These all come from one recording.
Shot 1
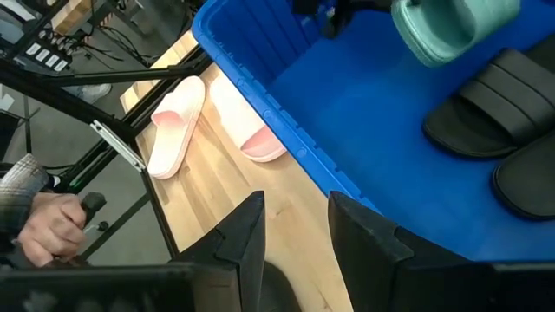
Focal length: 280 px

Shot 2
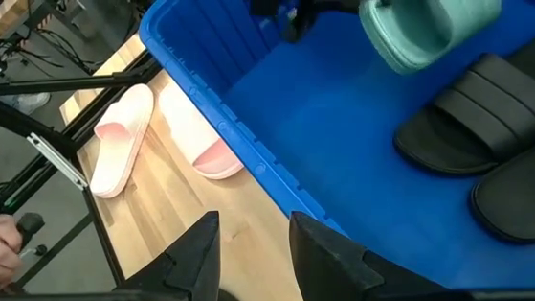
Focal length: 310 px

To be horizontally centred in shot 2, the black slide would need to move left.
